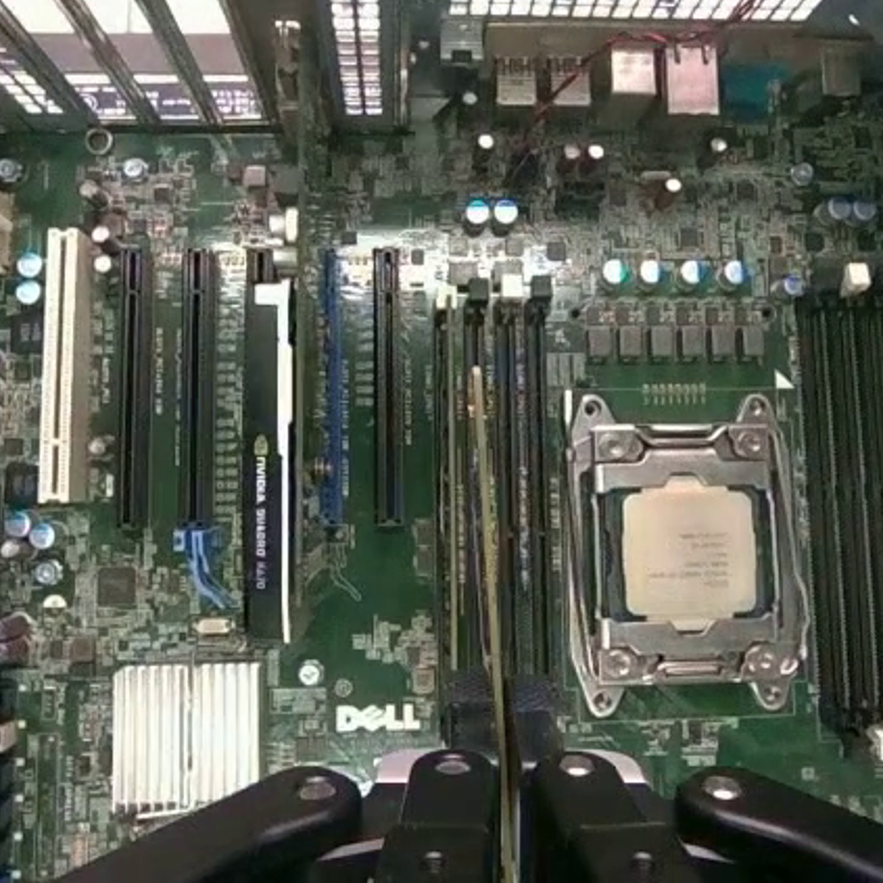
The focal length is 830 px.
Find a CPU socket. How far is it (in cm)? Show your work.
Pixel: (683, 568)
Edge pixels: (683, 424), (689, 683)
Apparent size = sqrt((689 - 683)**2 + (683 - 424)**2) = 259 px
Real size ~ 8.3 cm
Distance = focal length * real size / apparent size = 830 * 8.3 / 259 = 26.6 cm
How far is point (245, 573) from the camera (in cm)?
19.7
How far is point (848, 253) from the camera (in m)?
0.287
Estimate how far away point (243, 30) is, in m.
0.218
